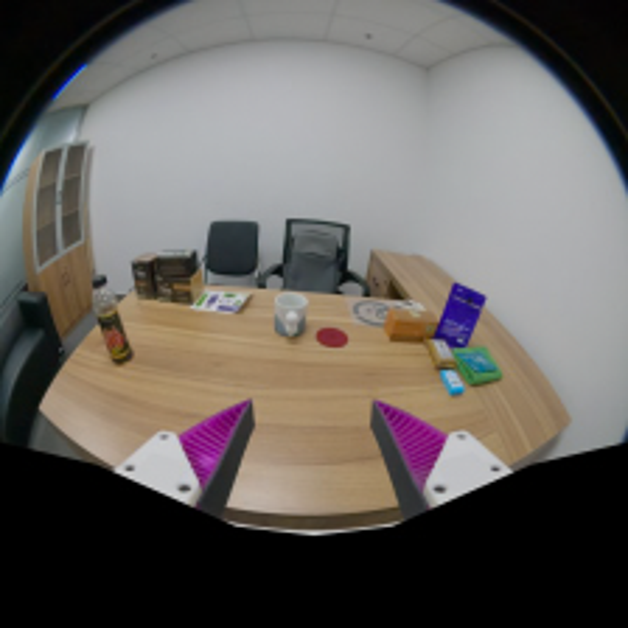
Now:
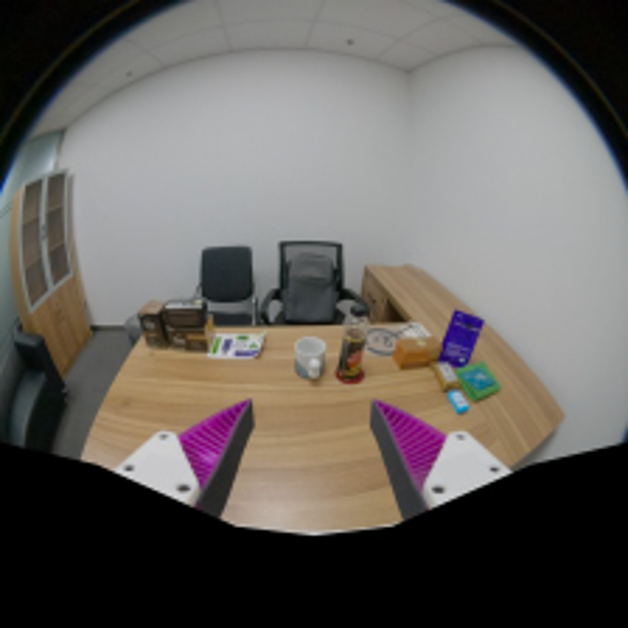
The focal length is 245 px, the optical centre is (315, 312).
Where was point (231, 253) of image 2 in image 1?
[238, 227]
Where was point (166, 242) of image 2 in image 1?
[177, 214]
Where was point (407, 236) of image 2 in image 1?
[418, 227]
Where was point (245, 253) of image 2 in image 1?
[252, 228]
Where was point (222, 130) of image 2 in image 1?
[241, 110]
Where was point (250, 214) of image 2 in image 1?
[262, 192]
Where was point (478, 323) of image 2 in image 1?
[479, 300]
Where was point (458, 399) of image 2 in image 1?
[452, 379]
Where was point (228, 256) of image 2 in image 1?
[235, 230]
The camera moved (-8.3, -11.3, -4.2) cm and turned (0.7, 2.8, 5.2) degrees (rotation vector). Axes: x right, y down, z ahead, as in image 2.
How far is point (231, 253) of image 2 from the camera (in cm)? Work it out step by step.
In image 1: (238, 227)
Lens distortion: too large to triangulate
Depth by eye: about 161.2 cm
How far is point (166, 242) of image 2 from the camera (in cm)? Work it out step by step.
In image 1: (177, 214)
Lens distortion: too large to triangulate
Depth by eye: about 169.0 cm
